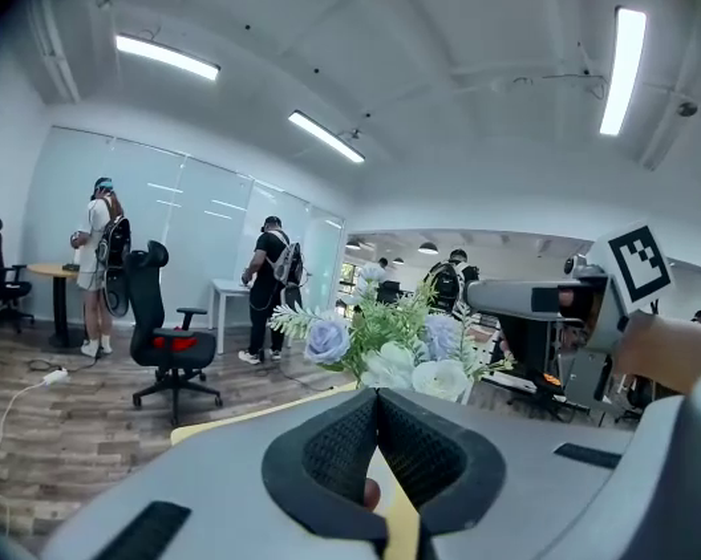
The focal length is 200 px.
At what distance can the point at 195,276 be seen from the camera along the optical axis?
278.5 cm

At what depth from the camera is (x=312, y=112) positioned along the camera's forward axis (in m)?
2.982

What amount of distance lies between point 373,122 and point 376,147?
65.9 cm

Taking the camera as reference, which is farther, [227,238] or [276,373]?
[227,238]

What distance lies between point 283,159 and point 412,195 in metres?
2.628

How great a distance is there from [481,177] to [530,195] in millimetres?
905

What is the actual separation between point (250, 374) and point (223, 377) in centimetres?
27.3

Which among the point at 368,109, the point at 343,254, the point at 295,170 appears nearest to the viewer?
the point at 368,109

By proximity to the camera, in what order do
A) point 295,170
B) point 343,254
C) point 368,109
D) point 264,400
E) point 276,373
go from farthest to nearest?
point 343,254 > point 295,170 > point 368,109 > point 276,373 > point 264,400

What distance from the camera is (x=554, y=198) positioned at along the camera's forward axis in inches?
81.93

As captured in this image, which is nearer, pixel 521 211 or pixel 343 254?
pixel 521 211

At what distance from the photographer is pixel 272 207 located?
3.569 m

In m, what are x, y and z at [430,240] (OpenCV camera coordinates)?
(1.808, -0.912, 4.297)

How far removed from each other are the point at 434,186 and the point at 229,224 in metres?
3.732

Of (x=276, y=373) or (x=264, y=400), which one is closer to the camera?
(x=264, y=400)

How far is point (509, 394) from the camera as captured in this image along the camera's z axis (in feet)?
6.653

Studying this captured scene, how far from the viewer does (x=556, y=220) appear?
2.066 meters

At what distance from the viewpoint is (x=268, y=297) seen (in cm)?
216.0

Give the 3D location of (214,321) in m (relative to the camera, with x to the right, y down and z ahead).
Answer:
(-2.238, 0.654, 2.986)

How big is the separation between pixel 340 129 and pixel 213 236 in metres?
2.938

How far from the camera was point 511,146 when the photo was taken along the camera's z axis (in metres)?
2.446

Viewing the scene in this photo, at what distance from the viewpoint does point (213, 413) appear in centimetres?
124.2

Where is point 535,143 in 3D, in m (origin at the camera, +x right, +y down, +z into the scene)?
(2.979, -2.360, 2.161)
